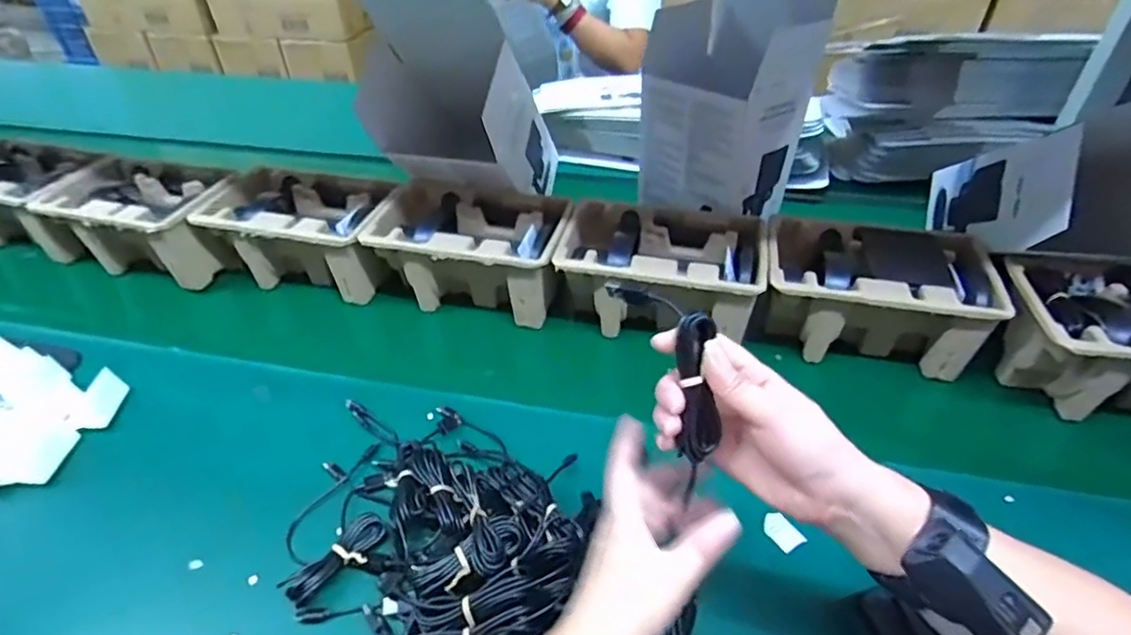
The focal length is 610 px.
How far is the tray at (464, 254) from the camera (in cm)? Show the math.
Opposite edges: (358, 241), (556, 273)
True size: about 24.9 cm
Size in the image = sqrt((556 - 358)^2 + (273 - 241)^2) = 201 px
Depth = focal length * true size / size in the image = 610 * 24.9 / 201 = 75.6 cm
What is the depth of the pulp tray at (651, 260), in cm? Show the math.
Opposite edges: (552, 263), (767, 287)
True size: about 25.2 cm
Size in the image = sqrt((767 - 552)^2 + (287 - 263)^2) = 216 px
Depth = focal length * true size / size in the image = 610 * 25.2 / 216 = 71.2 cm
